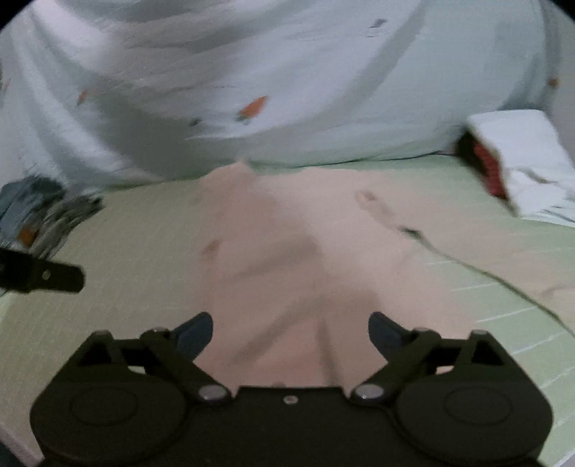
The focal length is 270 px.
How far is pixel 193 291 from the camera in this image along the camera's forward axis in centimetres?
30.3

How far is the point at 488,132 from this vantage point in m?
0.44

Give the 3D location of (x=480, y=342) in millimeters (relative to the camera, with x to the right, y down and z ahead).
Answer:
(66, 32, 73)

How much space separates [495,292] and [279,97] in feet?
1.52

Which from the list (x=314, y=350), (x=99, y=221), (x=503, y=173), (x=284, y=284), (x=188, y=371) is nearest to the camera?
(x=188, y=371)

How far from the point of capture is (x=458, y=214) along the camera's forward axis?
38.1 centimetres

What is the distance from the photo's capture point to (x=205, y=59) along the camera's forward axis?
39.4 cm

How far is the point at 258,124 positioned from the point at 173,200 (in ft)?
0.76

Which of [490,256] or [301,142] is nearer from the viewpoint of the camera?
[490,256]

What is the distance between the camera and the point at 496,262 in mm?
284

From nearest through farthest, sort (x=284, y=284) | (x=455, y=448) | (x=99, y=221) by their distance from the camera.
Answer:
1. (x=455, y=448)
2. (x=284, y=284)
3. (x=99, y=221)

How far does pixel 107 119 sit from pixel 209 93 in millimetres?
293

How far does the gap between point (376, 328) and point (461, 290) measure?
0.21 metres

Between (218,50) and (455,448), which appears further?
(218,50)

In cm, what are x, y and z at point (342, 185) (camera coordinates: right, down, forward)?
(9.0, -11.8, 47.1)

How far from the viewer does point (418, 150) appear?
0.55 m

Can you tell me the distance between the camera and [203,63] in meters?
0.40

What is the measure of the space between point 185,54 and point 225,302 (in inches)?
18.45

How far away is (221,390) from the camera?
0.06 metres

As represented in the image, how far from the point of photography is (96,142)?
0.53 metres

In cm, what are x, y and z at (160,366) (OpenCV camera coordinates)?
(-4.0, 3.5, 6.9)

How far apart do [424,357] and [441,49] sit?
23.50 inches

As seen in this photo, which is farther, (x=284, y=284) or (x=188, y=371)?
(x=284, y=284)
